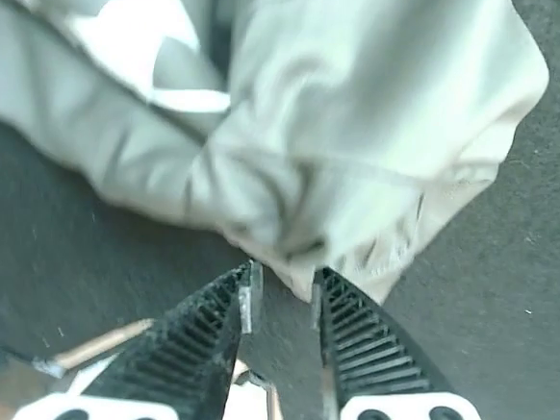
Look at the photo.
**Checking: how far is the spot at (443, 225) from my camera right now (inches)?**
7.8 in.

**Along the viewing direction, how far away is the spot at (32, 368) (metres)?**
0.229 m.

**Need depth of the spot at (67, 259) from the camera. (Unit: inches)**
8.1 in.

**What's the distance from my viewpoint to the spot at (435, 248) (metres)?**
0.204 m.

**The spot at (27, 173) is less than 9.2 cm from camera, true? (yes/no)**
No.

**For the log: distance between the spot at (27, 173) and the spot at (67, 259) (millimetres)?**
43 mm.

